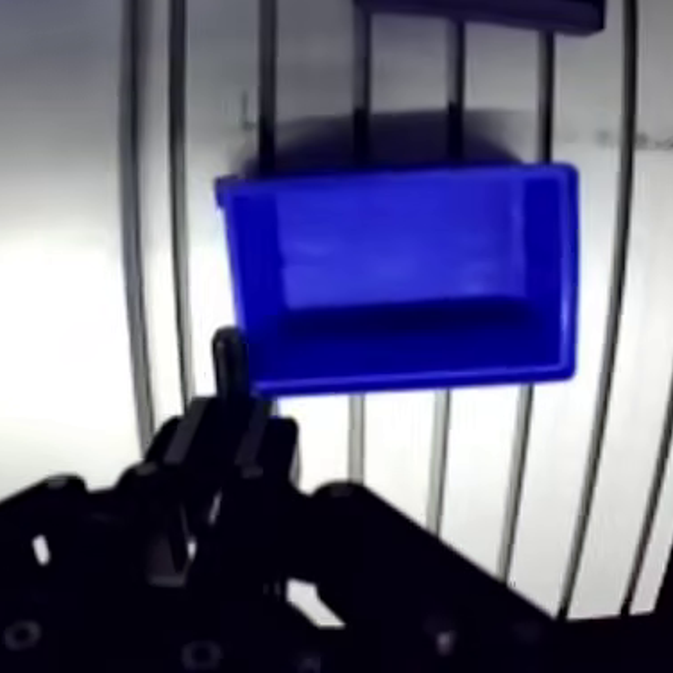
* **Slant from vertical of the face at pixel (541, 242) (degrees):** 0 degrees
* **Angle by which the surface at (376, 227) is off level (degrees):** 2 degrees
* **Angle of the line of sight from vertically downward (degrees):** 17 degrees
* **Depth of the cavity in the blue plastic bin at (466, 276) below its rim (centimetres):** 6.7 cm
